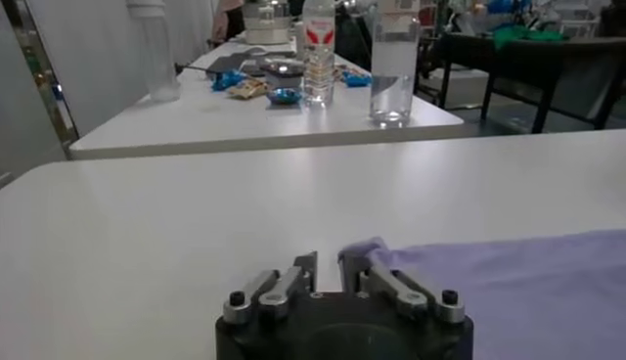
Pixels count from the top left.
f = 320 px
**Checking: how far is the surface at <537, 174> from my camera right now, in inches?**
I'd say 13.6 inches.

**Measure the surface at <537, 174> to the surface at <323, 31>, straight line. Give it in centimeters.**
My estimate is 42.8 centimeters.

